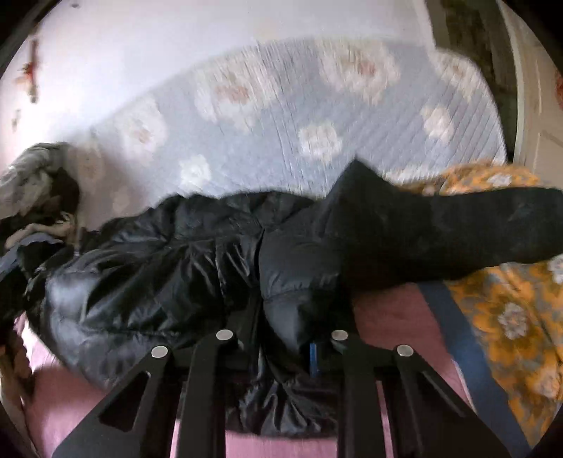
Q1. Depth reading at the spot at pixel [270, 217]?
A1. The camera sees the spot at pixel [270, 217] at a depth of 14.7 in.

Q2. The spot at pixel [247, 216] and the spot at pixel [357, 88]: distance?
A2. A string stretched from the spot at pixel [247, 216] to the spot at pixel [357, 88] would measure 14.6 in.

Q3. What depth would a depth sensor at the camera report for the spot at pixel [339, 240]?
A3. From the viewpoint of this photo, the spot at pixel [339, 240] is 9.5 in away.

